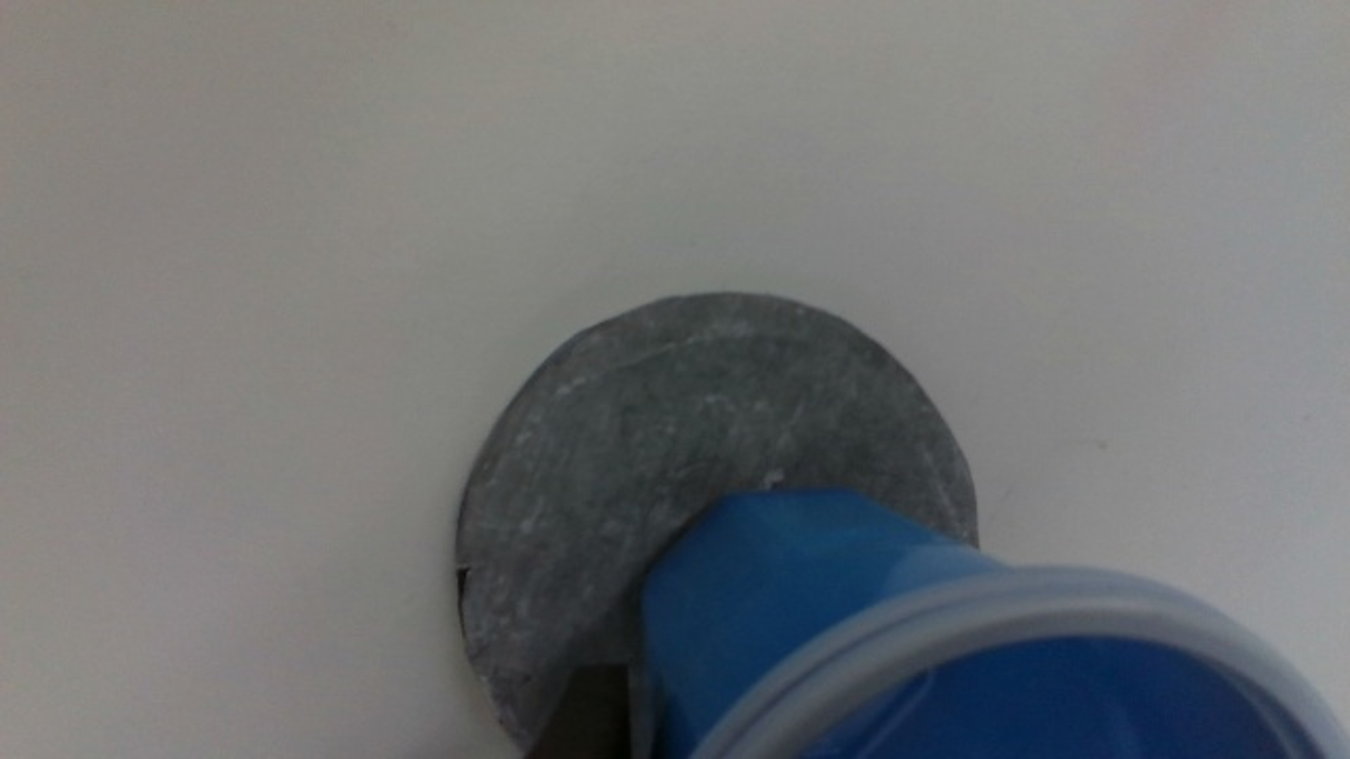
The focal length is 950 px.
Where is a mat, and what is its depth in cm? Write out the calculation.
Pixel: (612, 464)
Endpoints: (463, 640), (899, 362)
Span in the image = sqrt((899 - 463)**2 + (640 - 362)**2) = 517 px
Actual span ~ 8.6 cm
Depth = focal length * actual span / span in the image = 950 * 8.6 / 517 = 15.8 cm
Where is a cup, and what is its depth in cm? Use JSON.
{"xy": [846, 612], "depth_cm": 14.1}
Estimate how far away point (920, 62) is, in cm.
16.1
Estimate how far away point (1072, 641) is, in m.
0.171
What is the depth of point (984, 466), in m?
0.170
